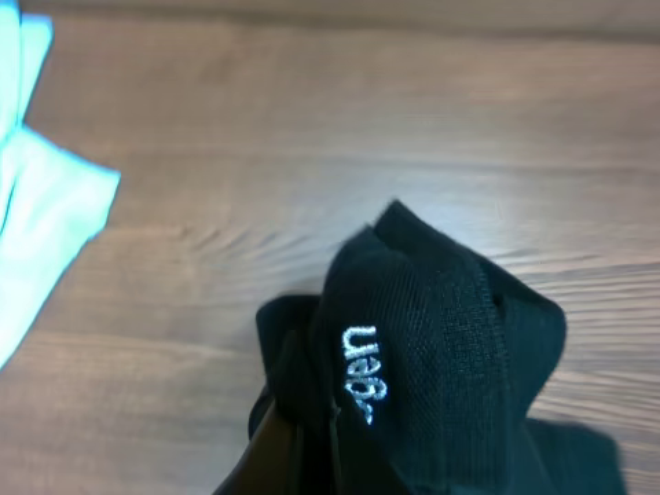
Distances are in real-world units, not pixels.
pixel (167, 244) to pixel (583, 114) dist ... 485 mm
est. distance pixel (208, 150) to pixel (227, 393) ... 263 mm
pixel (270, 217) ↔ pixel (109, 263) distance ... 179 mm
distance camera to pixel (270, 217) ... 483 mm
depth at pixel (583, 114) ... 506 mm
pixel (211, 161) z distance from camera ... 495 mm
pixel (227, 393) depth estimate ... 449 mm
